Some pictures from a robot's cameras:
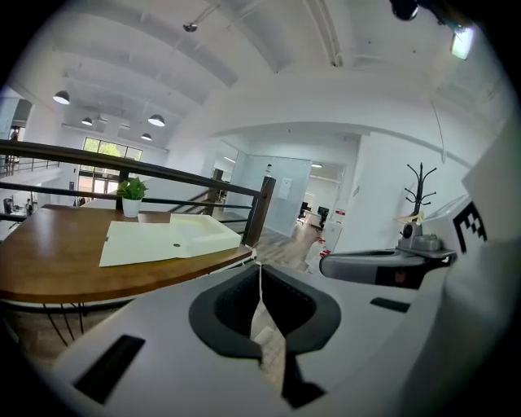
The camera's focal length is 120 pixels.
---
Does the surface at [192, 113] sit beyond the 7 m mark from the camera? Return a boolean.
False
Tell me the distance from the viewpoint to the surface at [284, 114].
I'd say 1.71 m.
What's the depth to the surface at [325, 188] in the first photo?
Depth: 4.92 m.
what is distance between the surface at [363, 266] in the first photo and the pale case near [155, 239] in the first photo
It's about 0.59 m.
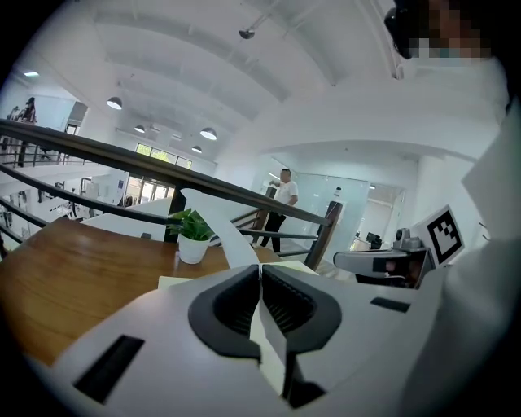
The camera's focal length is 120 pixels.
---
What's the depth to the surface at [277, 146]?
Maybe 2.55 m.
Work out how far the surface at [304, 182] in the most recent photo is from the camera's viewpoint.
The depth is 4.02 m.
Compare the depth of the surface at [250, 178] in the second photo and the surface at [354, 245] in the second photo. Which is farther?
The surface at [354, 245] in the second photo is further away.
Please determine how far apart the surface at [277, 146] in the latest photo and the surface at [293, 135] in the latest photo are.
~0.45 m
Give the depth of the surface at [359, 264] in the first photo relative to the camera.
I'd say 0.09 m.
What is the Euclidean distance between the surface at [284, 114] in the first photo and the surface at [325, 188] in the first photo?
I get 4.13 m.
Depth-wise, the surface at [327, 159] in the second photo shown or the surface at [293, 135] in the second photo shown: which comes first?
That's the surface at [293, 135] in the second photo shown.
